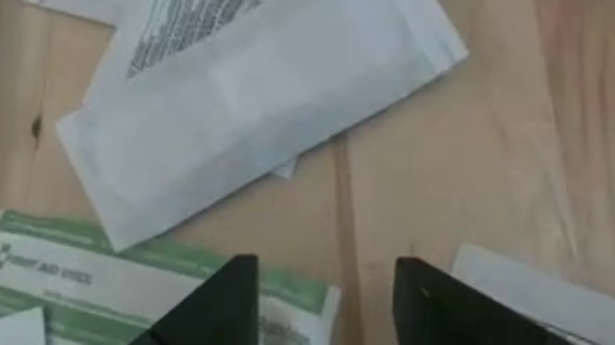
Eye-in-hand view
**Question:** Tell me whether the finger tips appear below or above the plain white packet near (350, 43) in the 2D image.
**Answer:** The finger tips appear below the plain white packet near (350, 43) in the 2D image.

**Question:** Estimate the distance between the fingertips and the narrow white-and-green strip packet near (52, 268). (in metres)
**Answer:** 0.066 metres away.

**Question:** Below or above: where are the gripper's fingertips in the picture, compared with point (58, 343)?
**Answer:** In the picture, the gripper's fingertips are above point (58, 343).

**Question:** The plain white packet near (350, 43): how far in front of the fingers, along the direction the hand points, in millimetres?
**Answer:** Around 37 millimetres to go.

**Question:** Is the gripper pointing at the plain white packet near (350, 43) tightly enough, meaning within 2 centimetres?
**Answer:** no

